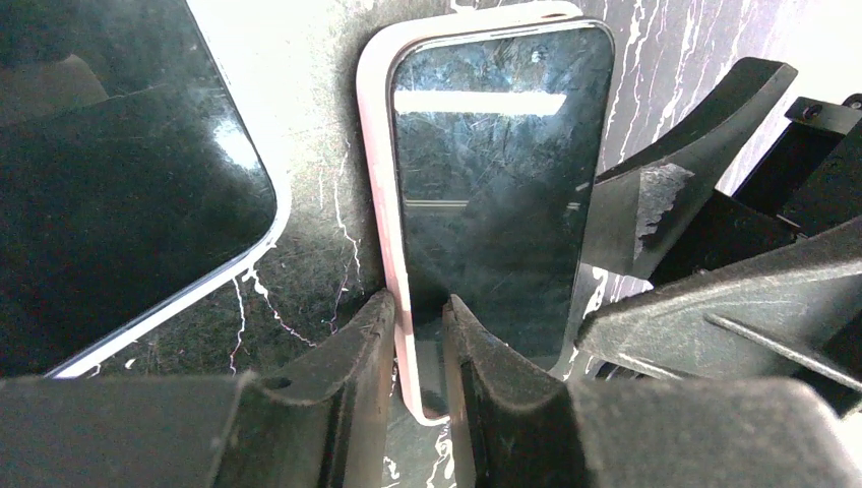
The dark phone at (498, 183), left of the hand or right of it? Tell me briefly.
Answer:
From what I can see, right.
gripper pushed 0.8 cm where it points... still short of the dark phone at (498, 183)?
Answer:
Yes.
Question for the scene: gripper goes 2 cm ahead in its facing direction — is the pale pink phone case at (378, 203) still beyond it?
Answer:
No.
